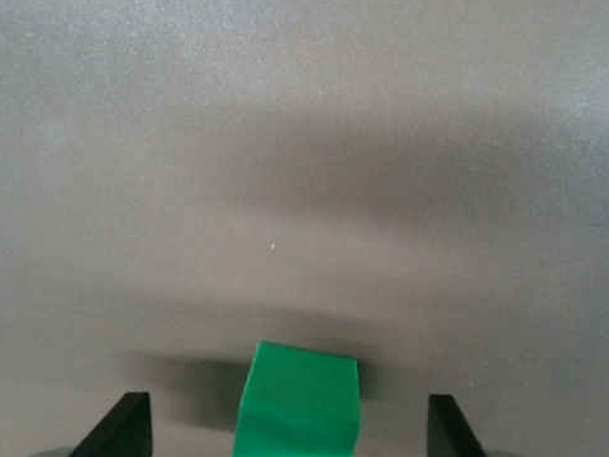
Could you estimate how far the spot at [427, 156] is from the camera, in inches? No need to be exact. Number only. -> 6
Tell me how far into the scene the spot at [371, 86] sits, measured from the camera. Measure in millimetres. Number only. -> 143
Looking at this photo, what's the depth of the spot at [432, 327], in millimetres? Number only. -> 158
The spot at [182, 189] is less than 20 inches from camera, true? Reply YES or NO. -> YES
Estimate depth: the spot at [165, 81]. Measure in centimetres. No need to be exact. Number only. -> 15
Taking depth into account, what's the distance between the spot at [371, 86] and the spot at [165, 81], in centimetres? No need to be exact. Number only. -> 6
